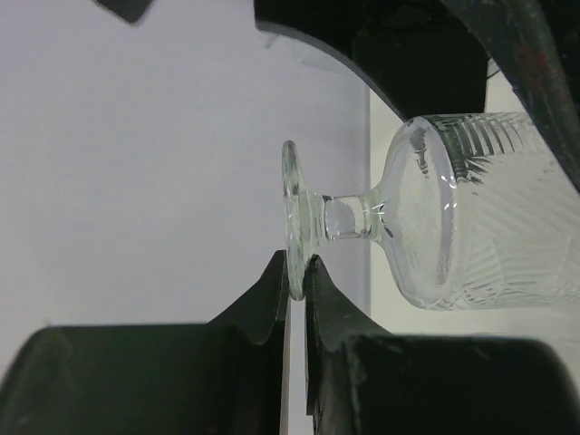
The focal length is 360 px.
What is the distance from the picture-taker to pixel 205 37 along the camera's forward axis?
1.813ft

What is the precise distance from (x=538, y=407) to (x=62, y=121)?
53.9cm

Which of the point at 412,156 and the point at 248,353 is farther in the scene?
the point at 412,156

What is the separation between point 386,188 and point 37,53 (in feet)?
1.727

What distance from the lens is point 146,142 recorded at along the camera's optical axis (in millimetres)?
483

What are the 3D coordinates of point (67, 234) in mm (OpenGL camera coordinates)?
(-274, -19, -423)

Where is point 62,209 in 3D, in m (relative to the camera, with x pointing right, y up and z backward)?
(-0.281, 0.010, -0.425)

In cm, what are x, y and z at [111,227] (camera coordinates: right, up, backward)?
(-23.2, -1.1, -44.5)

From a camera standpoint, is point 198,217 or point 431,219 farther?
point 198,217

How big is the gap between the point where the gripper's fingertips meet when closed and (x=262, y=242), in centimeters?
37.9

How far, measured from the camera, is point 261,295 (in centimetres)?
9.6

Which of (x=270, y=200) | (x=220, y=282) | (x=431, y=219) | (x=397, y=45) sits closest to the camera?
(x=431, y=219)

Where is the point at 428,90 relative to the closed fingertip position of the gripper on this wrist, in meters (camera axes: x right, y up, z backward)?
(0.058, 0.076, -0.006)

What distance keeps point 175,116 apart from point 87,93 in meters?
0.113

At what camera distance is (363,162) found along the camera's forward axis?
62.7 cm

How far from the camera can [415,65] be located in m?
0.153

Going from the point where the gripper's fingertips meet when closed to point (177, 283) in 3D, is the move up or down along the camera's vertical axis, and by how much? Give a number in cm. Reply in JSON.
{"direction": "down", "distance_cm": 6.6}

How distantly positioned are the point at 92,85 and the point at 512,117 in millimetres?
511

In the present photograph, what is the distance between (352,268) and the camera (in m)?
0.579

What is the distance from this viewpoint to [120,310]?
1.415 feet

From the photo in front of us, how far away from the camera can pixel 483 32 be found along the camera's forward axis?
72 mm

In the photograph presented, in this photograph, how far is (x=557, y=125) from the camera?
2.91 inches

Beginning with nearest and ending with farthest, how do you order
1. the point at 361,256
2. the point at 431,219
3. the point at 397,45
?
the point at 431,219 → the point at 397,45 → the point at 361,256

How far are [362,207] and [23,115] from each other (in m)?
0.481

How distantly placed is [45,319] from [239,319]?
0.428 m

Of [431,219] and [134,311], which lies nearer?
[431,219]

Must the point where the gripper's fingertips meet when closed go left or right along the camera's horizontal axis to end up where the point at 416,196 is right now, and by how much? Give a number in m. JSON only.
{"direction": "right", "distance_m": 0.038}
